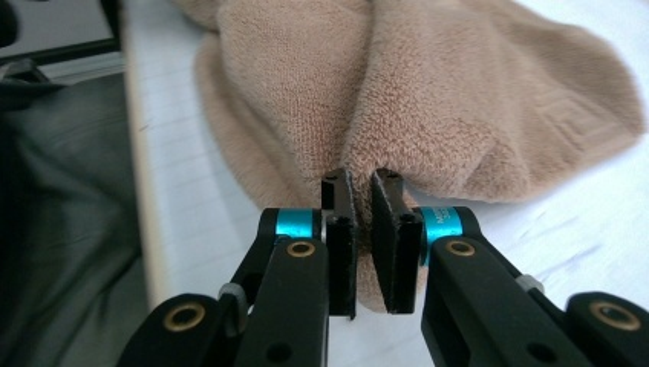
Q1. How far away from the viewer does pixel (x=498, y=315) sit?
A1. 2.1 inches

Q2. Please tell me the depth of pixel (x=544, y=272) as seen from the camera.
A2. 7.4 inches

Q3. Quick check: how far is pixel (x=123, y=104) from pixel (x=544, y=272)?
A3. 15.8 inches

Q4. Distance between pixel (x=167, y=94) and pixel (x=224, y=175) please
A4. 3.8 inches

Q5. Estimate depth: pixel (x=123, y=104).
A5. 13.9 inches

